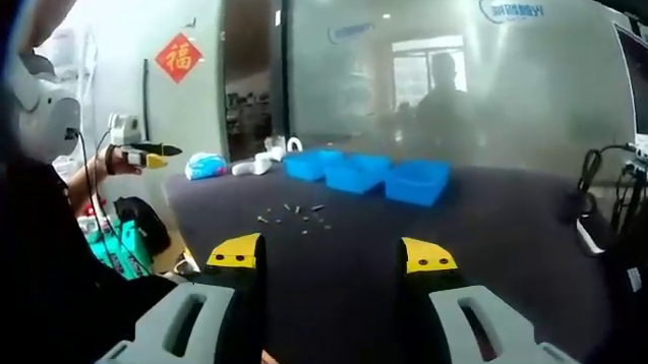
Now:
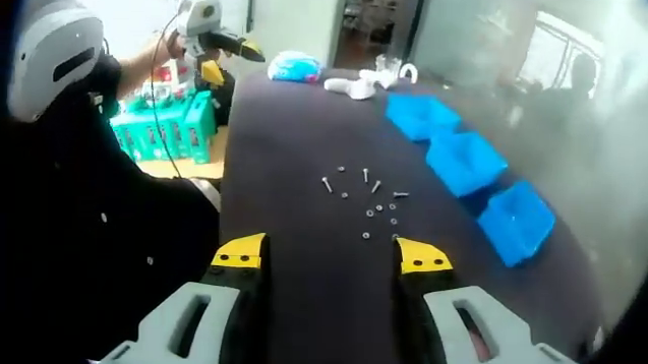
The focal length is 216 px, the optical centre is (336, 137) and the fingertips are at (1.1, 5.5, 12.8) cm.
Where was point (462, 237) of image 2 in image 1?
[380, 211]
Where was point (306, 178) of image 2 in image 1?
[246, 224]
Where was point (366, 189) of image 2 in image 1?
[292, 213]
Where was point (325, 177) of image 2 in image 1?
[259, 216]
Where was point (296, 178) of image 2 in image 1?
[239, 226]
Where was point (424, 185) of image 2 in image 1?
[334, 199]
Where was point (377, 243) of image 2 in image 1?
[319, 237]
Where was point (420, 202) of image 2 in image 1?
[336, 207]
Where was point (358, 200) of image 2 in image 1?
[289, 220]
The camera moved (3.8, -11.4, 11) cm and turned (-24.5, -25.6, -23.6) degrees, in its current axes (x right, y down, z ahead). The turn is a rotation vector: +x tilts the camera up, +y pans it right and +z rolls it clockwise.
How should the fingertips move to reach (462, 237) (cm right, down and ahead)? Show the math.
Same point in image 1: (380, 211)
Lens distortion: too large to triangulate
Depth by eye: about 26.0 cm
Right of the camera: about 18.9 cm
Down from the camera: about 15.0 cm
Offset = (right, down, depth) - fingertips = (18.9, 15.0, 26.0) - (1.1, 5.5, 12.8) = (17.8, 9.5, 13.2) cm
Is that point where the fingertips would close? no
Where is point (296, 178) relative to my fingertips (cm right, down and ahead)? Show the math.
Same point in image 1: (239, 226)
Lens distortion: too large to triangulate
Depth by eye: about 30.9 cm
Right of the camera: about -5.9 cm
Down from the camera: about 5.9 cm
Offset = (right, down, depth) - fingertips = (-5.9, 5.9, 30.9) - (1.1, 5.5, 12.8) = (-7.0, 0.4, 18.1) cm
Is that point where the fingertips would close? no
